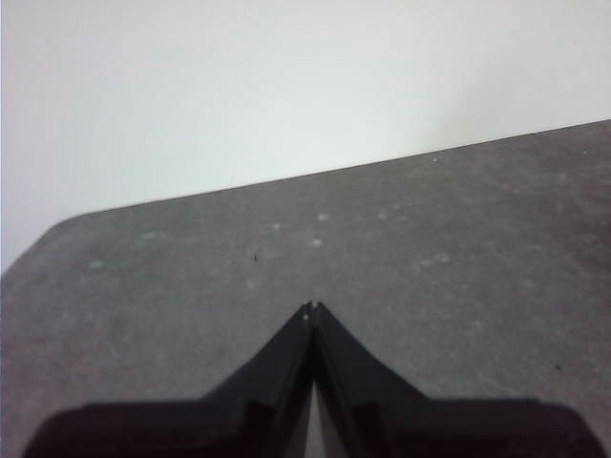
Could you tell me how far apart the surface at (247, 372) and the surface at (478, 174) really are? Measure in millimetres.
The real-world distance between the surface at (247, 372) and the surface at (478, 174) is approximately 630 millimetres.
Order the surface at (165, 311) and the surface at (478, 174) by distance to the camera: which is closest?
Between the surface at (478, 174) and the surface at (165, 311), the nearer to the camera turns out to be the surface at (165, 311).
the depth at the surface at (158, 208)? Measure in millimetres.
The surface at (158, 208) has a depth from the camera of 726 millimetres.
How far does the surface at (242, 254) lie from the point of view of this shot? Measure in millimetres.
The depth of the surface at (242, 254) is 532 millimetres.
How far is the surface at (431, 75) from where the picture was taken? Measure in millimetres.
The distance from the camera to the surface at (431, 75) comes out to 722 millimetres.
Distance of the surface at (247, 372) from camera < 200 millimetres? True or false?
True
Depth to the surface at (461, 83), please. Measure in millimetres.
The z-distance from the camera to the surface at (461, 83) is 735 millimetres.
